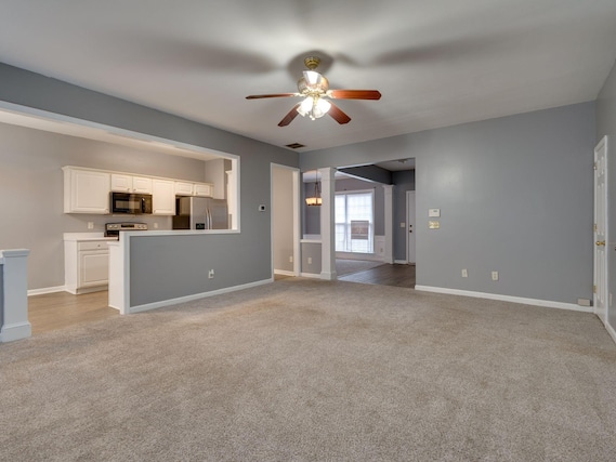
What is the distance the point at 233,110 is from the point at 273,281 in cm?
313

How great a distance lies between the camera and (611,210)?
10.0ft

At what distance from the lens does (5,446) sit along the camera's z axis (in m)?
1.60

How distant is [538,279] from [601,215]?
1125mm

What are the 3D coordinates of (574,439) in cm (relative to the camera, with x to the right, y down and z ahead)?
(135, 106, 160)

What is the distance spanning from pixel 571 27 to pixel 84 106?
4706mm

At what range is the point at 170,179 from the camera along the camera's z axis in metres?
6.77

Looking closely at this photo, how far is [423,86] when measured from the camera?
352 centimetres

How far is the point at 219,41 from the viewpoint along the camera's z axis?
2665 mm

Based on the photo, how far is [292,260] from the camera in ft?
23.2

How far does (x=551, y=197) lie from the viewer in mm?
4180

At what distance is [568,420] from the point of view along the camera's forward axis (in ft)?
5.76

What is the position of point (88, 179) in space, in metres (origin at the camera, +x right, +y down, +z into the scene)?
(-3.79, -0.90, 5.57)

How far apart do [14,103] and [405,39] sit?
3738mm

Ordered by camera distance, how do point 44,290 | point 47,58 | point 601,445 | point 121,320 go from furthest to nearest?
point 44,290 > point 121,320 > point 47,58 > point 601,445

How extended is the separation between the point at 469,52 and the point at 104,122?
13.0 feet

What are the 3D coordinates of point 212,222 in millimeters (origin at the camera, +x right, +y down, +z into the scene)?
(-1952, -178, 6587)

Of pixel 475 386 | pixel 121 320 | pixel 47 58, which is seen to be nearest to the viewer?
pixel 475 386

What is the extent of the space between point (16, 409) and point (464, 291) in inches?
199

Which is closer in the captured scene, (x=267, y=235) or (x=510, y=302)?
(x=510, y=302)

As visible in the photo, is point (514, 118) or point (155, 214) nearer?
point (514, 118)

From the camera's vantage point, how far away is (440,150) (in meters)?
5.07
